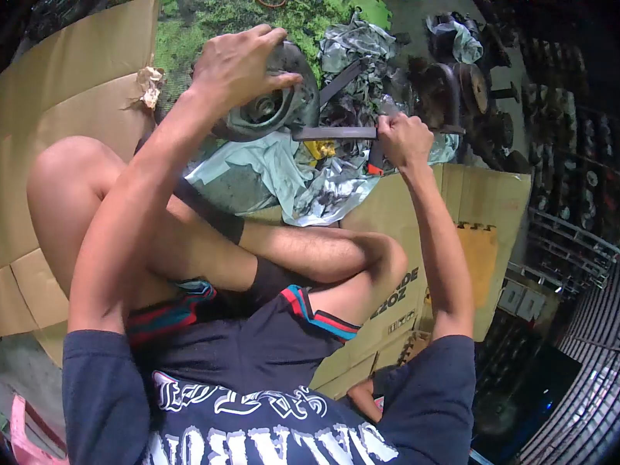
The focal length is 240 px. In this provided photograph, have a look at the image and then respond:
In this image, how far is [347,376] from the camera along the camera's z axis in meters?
0.855

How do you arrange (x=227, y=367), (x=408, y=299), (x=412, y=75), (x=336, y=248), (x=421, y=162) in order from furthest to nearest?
(x=408, y=299), (x=412, y=75), (x=336, y=248), (x=421, y=162), (x=227, y=367)

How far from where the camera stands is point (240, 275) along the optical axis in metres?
0.390

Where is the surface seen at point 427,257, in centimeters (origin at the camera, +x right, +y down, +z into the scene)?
(19.0, 3.9, 35.2)

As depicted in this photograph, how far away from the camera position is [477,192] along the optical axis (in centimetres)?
71.7

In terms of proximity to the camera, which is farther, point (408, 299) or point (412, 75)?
point (408, 299)

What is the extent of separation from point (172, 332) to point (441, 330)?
396 mm

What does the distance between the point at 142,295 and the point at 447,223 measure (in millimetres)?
437

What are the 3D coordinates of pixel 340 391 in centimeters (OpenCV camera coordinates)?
(13.6, 69.8, 87.6)

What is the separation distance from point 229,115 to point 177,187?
139mm

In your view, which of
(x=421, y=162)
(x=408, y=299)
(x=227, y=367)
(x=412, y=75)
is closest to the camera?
(x=227, y=367)

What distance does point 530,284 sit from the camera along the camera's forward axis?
5.002 feet

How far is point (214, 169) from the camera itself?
0.407 metres

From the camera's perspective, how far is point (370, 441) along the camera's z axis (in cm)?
19.4

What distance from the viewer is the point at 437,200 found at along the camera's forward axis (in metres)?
0.340

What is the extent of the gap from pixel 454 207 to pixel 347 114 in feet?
1.870

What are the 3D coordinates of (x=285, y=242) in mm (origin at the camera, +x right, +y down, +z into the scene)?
(-44, 19, 436)

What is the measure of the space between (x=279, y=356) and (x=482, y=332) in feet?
3.539

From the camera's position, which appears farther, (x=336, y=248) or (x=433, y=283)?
(x=336, y=248)

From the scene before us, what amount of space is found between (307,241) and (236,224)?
136 millimetres

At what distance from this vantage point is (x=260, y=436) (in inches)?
7.08

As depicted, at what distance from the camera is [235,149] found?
1.307 ft
